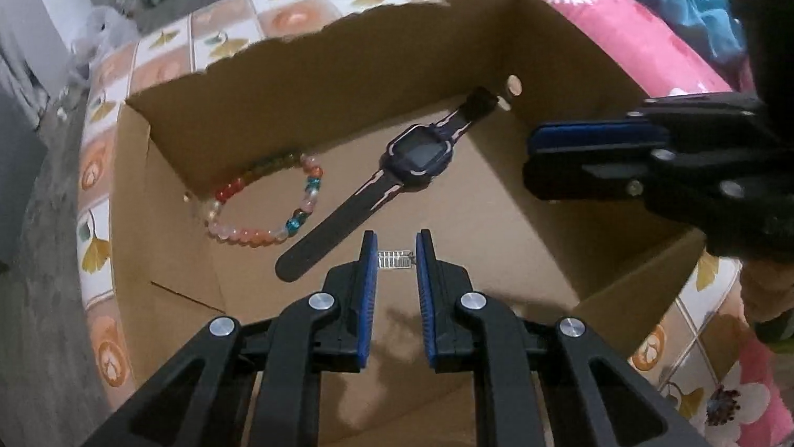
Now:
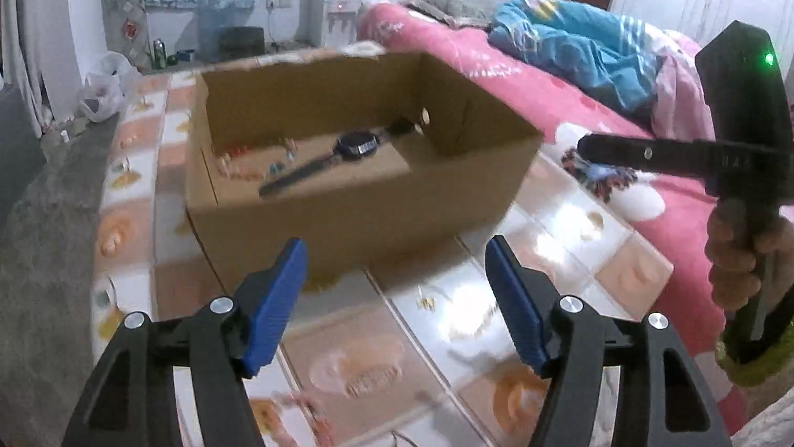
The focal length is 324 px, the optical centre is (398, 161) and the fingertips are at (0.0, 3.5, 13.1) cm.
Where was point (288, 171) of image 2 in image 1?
[315, 224]
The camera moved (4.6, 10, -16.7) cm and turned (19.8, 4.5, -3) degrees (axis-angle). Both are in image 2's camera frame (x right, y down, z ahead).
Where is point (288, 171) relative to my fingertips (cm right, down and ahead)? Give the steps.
Match in image 1: (315, 224)
Lens distortion: small
Corrected for the turn = (315, 224) rotated by (-19.8, -4.5, 3) degrees = (266, 352)
Parallax in y = 352 - 171 = 181 px
Pixels from centre = 352 - 161 = 191 px
Depth = (focal length * move down - pixels from centre * move ahead) / parallax = (324 * 10 - 191 * (-16.7)) / 181 = (3240 - (-3189.7)) / 181 = 6429.7 / 181 = 35.5 cm
Right of the camera ~ -12.5 cm
Down from the camera ~ 1.2 cm
Offset = (right, down, depth) - fingertips = (-12.5, 1.2, 35.5) - (0.0, 3.5, 13.1) = (-12.5, -2.3, 22.4) cm
If I closed now, would that point be between the fingertips? no
